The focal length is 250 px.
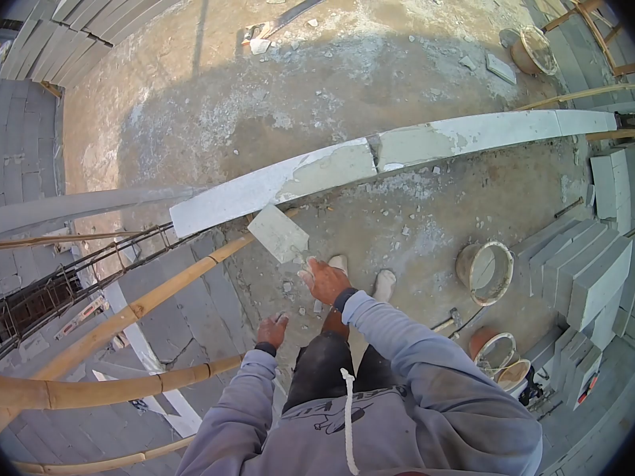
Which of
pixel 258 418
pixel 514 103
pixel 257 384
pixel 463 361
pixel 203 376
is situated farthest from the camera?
pixel 514 103

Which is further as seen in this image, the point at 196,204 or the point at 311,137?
the point at 311,137

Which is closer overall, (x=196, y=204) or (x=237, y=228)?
(x=196, y=204)

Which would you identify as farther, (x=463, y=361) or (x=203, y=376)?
(x=203, y=376)

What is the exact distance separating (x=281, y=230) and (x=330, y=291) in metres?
0.196

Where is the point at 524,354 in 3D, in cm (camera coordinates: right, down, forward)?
(129.6, 72.3, 97.2)

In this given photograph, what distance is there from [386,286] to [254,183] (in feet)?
2.364

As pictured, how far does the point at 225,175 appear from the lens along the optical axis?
0.981 meters

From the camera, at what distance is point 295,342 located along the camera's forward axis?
3.654ft

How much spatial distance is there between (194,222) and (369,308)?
511mm

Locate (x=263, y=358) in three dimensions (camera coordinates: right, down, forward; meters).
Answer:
(-0.108, 0.245, 0.445)

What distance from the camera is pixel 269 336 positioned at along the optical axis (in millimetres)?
508

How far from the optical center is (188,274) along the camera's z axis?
1.734 ft

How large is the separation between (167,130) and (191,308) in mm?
819

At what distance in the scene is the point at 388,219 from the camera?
0.992 m

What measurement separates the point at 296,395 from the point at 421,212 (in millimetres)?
837

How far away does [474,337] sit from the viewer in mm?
1039

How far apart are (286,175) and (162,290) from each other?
1.330 ft

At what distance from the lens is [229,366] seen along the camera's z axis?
0.628 meters

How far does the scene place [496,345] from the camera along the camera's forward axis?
3.246 feet

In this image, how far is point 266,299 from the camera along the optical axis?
3.568ft

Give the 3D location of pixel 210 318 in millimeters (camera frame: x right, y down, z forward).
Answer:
(-405, 306, 832)

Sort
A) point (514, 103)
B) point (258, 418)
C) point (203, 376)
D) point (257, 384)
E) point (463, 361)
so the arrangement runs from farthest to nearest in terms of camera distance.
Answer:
point (514, 103) → point (203, 376) → point (257, 384) → point (258, 418) → point (463, 361)
